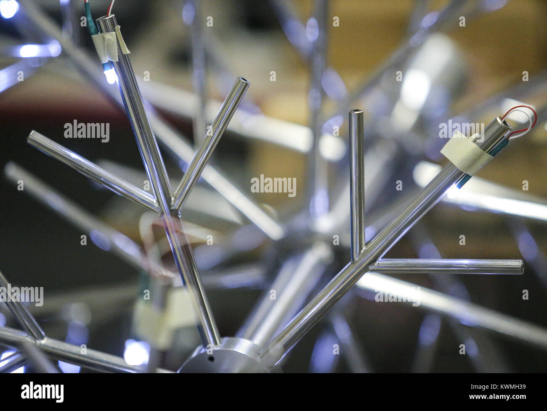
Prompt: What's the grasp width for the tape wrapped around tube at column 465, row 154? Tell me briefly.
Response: My estimate is 2.4 centimetres.

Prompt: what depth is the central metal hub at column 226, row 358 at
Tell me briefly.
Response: Roughly 46.4 centimetres from the viewpoint.

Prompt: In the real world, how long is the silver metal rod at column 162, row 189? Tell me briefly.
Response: around 21.9 centimetres

